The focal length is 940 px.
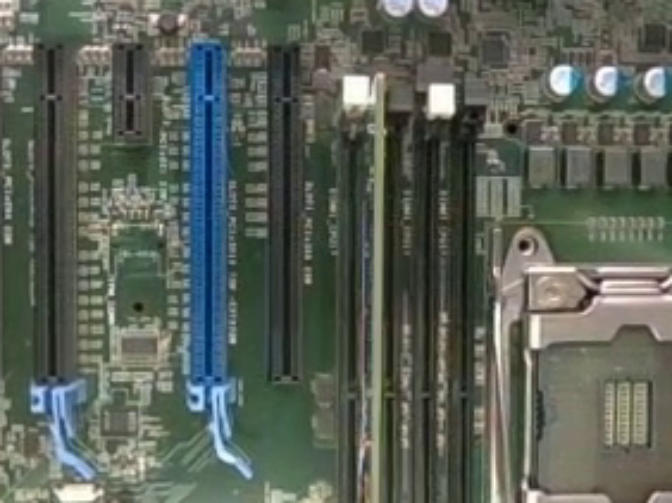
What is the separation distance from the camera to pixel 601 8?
263 millimetres

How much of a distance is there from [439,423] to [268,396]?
4.8 centimetres

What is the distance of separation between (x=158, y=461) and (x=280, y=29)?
0.122 m

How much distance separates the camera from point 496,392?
259 millimetres

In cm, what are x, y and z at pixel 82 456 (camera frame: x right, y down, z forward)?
(-6.9, 5.6, 25.5)

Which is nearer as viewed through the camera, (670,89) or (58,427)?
(58,427)

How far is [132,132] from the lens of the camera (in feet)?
0.817

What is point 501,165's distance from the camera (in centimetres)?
26.1

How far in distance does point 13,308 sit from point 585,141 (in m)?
0.164

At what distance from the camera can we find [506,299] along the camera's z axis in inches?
10.22

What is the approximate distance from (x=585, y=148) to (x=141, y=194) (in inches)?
4.79

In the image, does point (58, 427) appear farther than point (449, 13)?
No

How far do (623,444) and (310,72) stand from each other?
13.5cm

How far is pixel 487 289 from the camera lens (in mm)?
260

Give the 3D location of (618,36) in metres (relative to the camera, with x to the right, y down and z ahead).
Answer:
(0.079, -0.060, 0.263)

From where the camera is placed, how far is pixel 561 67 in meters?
0.254

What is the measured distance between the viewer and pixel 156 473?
25.6 centimetres

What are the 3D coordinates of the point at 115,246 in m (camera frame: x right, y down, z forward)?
(-0.060, -0.001, 0.255)

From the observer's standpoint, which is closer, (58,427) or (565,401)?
(58,427)

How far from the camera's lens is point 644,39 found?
0.264 meters

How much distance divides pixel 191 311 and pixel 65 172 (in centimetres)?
5.0
